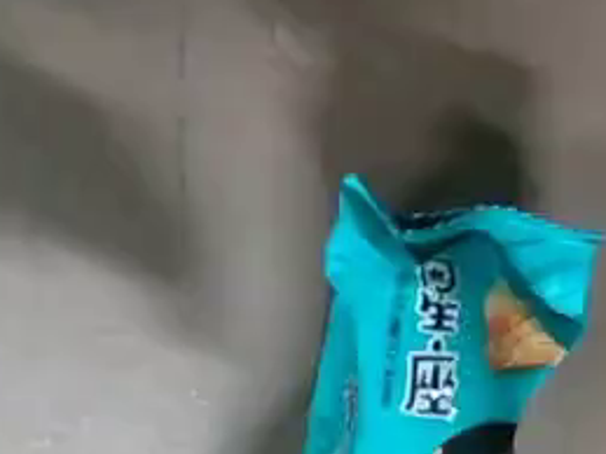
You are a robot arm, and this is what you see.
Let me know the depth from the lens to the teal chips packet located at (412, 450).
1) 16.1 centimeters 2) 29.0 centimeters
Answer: 1
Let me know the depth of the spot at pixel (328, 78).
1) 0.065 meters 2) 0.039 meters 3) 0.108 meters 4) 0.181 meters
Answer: 4
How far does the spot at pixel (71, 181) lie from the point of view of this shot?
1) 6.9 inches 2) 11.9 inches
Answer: 1
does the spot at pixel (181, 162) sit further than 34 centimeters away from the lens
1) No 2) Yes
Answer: 1
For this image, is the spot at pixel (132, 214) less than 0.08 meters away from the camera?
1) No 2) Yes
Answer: 1
